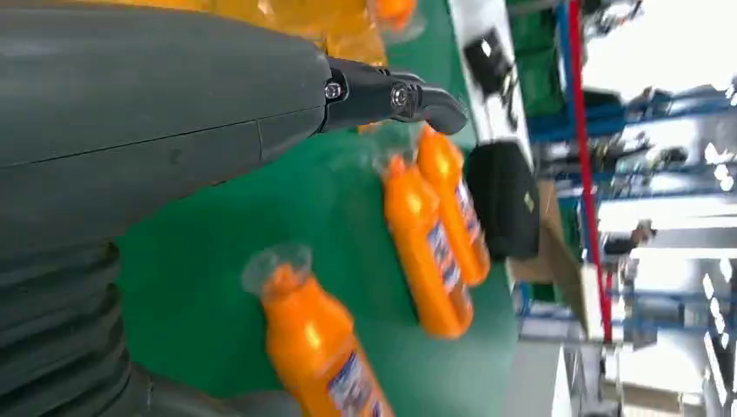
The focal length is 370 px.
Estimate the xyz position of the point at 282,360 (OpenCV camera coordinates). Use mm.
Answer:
(-77, 124, 309)

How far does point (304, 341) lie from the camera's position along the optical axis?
1.008 ft

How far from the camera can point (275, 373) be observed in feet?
1.106

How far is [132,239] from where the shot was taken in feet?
0.822

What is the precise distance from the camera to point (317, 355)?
0.309 meters

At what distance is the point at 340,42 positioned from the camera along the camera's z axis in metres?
0.446

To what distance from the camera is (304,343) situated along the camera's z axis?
307mm

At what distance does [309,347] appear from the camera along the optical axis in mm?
308

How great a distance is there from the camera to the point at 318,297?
327 millimetres

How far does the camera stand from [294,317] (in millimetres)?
310
